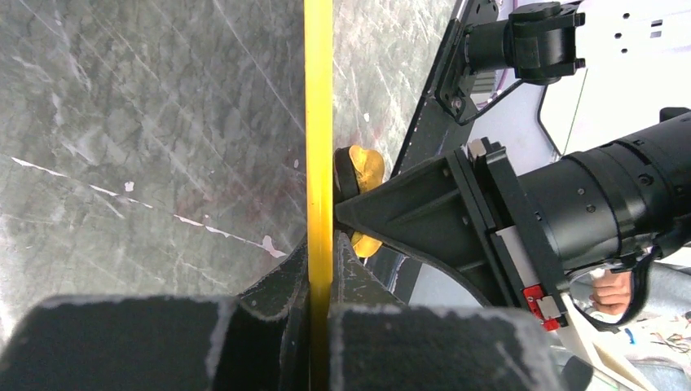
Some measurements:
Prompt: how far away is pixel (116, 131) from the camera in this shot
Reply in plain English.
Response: Its depth is about 23.6 cm.

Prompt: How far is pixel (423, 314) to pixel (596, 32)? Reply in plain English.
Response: Roughly 45.9 cm.

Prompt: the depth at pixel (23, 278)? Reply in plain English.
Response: About 21.4 cm.

